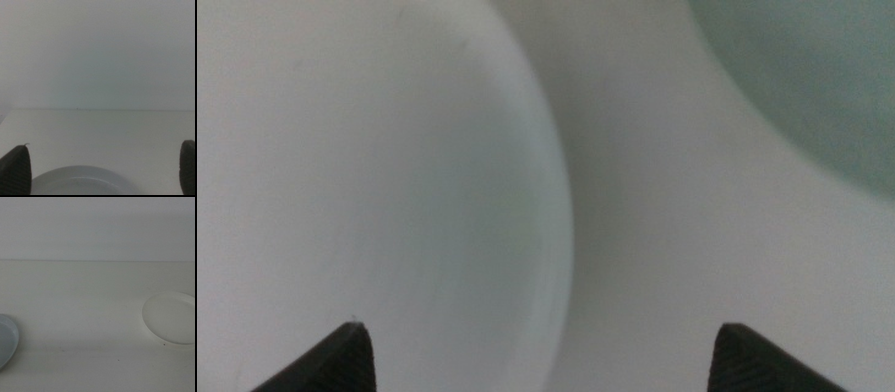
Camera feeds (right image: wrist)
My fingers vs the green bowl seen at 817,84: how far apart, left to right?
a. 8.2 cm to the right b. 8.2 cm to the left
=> a
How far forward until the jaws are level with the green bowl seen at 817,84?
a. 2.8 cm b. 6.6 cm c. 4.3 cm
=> b
